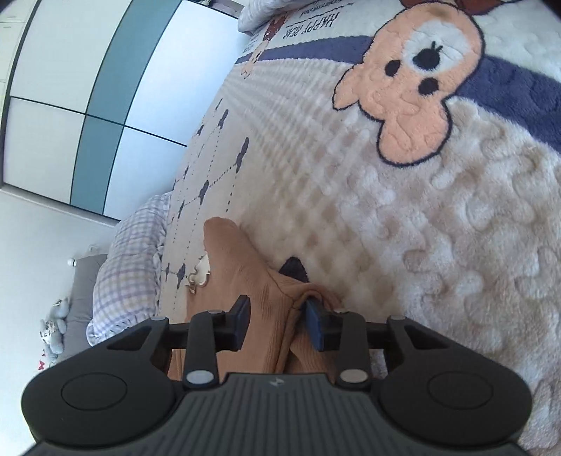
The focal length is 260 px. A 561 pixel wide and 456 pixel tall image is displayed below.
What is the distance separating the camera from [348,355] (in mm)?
65

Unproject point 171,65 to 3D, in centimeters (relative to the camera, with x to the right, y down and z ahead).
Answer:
(-60.4, -99.8, 117.7)

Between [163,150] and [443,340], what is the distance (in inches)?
68.45

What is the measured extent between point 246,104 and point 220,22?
3.850 feet

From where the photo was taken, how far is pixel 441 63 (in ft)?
0.328

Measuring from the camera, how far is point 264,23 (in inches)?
23.39

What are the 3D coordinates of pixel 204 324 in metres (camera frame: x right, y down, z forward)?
(-0.025, 0.030, 0.084)

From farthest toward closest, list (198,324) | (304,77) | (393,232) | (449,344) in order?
1. (304,77)
2. (393,232)
3. (198,324)
4. (449,344)

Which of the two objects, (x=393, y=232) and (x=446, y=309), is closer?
(x=446, y=309)

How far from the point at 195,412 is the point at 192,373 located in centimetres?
1.4

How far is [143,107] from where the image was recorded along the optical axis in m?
1.291

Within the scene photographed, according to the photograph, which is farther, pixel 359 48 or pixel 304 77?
pixel 304 77

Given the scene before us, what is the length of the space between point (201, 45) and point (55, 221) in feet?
5.082

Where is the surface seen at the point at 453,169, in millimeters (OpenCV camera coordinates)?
(81, -31, 95)

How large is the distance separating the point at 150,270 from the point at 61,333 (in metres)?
0.566

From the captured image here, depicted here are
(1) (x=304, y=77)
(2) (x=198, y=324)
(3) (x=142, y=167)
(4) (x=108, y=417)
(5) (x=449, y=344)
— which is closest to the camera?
(4) (x=108, y=417)

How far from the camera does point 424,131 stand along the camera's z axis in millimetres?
112

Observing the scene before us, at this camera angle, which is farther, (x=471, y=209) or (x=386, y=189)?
(x=386, y=189)

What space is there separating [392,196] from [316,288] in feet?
0.209

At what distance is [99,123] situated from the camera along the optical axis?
1254mm

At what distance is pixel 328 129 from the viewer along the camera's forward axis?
0.187 metres

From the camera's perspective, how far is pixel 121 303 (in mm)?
770

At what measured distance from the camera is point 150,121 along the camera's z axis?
4.465 ft
